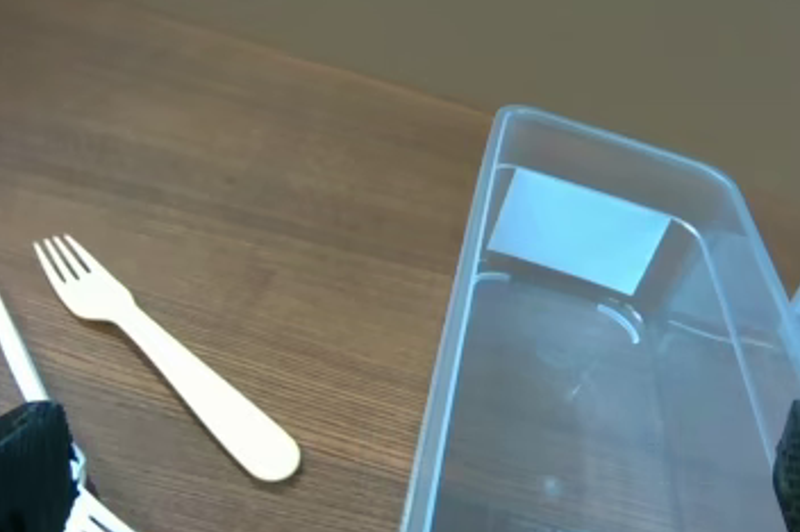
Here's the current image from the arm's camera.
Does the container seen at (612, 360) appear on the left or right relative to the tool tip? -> Right.
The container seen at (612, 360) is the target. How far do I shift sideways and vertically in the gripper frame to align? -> 0.098 meters right and 0.189 meters down.
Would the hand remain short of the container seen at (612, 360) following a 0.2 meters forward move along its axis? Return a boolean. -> True
